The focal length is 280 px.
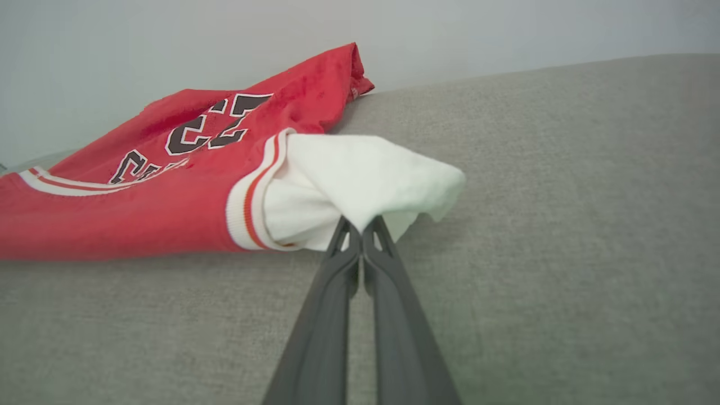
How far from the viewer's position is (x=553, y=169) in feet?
0.53

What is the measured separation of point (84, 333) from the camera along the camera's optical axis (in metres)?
0.14

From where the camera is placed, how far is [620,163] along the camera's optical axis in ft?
0.51

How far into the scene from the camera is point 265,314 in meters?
0.13

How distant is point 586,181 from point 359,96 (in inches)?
7.91

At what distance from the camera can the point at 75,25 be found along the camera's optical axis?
38.4 cm

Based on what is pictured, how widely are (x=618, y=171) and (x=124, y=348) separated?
28.5 centimetres

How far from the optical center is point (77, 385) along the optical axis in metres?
0.13

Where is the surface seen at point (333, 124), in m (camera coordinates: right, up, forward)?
(-0.021, 0.065, 0.237)

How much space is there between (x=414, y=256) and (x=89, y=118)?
0.69 m

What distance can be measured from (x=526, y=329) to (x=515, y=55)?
41.3cm

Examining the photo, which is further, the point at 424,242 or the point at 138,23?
the point at 138,23

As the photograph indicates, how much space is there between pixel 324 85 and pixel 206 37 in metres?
0.27

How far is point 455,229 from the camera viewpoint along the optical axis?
145 mm

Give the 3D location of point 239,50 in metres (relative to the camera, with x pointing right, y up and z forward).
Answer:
(-0.178, 0.222, 0.405)

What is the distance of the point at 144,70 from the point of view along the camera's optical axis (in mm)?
433

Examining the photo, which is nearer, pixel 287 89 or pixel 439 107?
pixel 439 107

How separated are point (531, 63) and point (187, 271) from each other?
489 mm

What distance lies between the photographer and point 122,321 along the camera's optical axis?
14.5 centimetres

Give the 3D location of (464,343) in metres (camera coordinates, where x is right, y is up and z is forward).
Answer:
(0.043, -0.058, 0.109)

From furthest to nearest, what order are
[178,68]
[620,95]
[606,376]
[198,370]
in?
1. [178,68]
2. [620,95]
3. [198,370]
4. [606,376]

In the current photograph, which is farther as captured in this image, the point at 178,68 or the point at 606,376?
the point at 178,68

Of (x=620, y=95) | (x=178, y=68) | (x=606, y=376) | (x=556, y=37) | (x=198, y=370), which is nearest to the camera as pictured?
(x=606, y=376)
